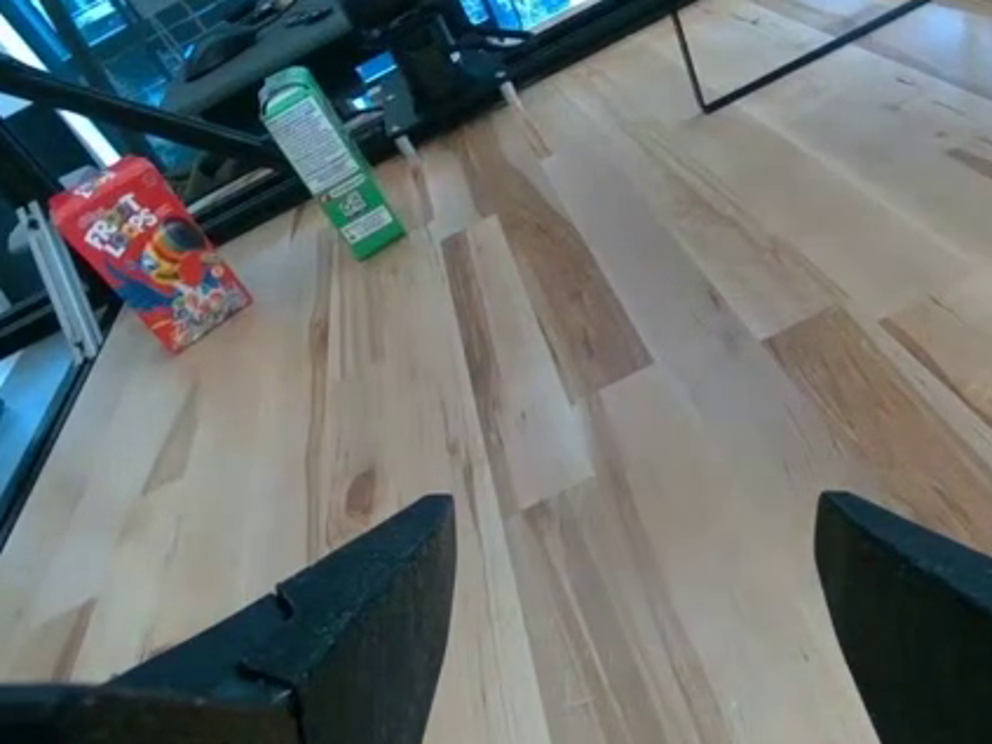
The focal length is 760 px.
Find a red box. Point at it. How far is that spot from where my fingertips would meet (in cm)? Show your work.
Where the fingertips would meet: pixel (645, 521), depth ≈ 10.9 cm
Red box: pixel (123, 219), depth ≈ 52.5 cm
Ahead = object depth - fingertip depth = 52.5 - 10.9 = 41.6 cm
Right of the fingertips ≈ -32.3 cm
Down from the fingertips ≈ -13.8 cm
Straight-line distance = √(ahead² + right² + down²) = √(41.6² + (-32.3)² + (-13.8)²) = 54.4 cm
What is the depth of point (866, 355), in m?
0.305
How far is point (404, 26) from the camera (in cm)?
66.3
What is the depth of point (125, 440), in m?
0.513
